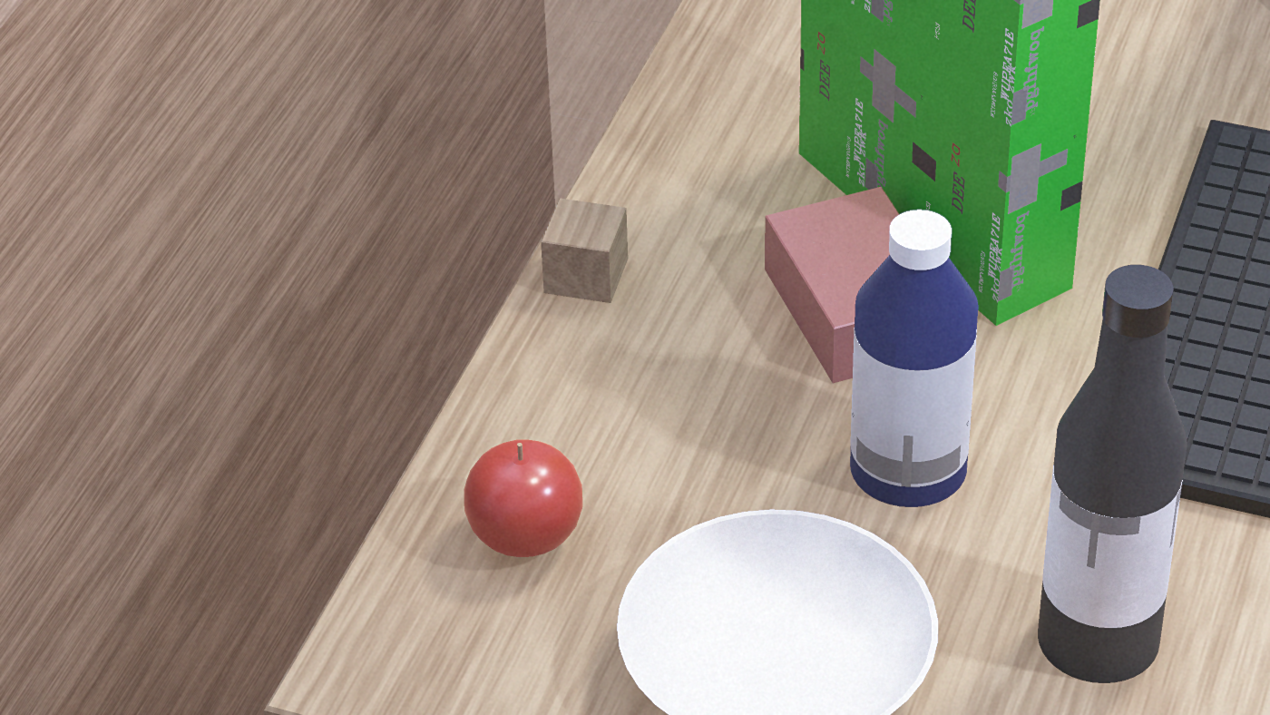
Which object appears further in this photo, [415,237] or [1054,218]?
[415,237]

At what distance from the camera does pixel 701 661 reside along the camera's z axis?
4.968 feet

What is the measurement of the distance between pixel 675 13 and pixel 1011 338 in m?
0.355

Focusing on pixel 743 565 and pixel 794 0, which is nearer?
pixel 743 565

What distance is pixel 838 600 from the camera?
1.537m

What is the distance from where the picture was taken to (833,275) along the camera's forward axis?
1667 mm

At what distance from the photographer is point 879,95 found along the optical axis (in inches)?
66.98

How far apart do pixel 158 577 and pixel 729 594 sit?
0.417 meters

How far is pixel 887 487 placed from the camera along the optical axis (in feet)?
5.211

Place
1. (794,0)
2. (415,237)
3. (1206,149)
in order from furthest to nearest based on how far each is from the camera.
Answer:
(415,237)
(794,0)
(1206,149)

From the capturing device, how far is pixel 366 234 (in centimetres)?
200.0

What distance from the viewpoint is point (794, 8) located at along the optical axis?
6.281 ft

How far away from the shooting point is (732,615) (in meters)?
1.536

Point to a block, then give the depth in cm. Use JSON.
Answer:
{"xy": [584, 250], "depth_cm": 169.4}

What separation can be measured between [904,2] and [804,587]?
324 millimetres

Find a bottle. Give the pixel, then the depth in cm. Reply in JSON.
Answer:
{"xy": [913, 368], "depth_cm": 152.8}

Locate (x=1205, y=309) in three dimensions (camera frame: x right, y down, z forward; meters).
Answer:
(0.310, -0.026, 1.675)

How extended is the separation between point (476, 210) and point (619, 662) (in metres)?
0.732

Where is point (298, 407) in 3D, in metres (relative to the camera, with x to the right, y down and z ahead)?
(-0.213, 0.032, 1.955)
